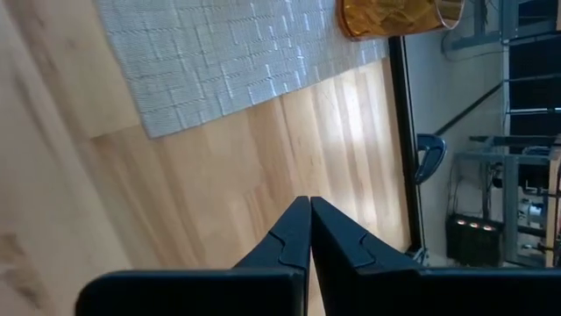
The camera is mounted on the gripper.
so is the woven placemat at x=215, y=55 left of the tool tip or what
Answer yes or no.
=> Yes
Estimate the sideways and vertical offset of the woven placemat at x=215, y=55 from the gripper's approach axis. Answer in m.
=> 0.071 m to the left, then 0.053 m up.
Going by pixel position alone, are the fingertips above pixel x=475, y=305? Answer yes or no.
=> Yes.
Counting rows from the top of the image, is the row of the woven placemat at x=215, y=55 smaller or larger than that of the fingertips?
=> Smaller.
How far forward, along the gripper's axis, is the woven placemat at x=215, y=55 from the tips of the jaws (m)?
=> Approximately 0.163 m.
